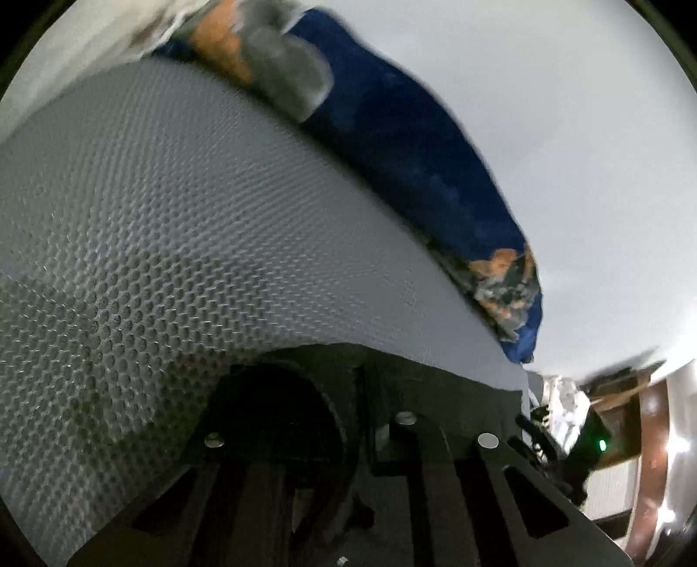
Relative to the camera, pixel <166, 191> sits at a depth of 4.1 in.
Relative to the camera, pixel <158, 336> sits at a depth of 3.5 in.
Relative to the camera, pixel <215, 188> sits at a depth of 5.0 in.
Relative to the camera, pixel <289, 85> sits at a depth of 5.8 in.
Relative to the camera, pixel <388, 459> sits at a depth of 2.5 in.
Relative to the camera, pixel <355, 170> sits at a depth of 9.1 in.
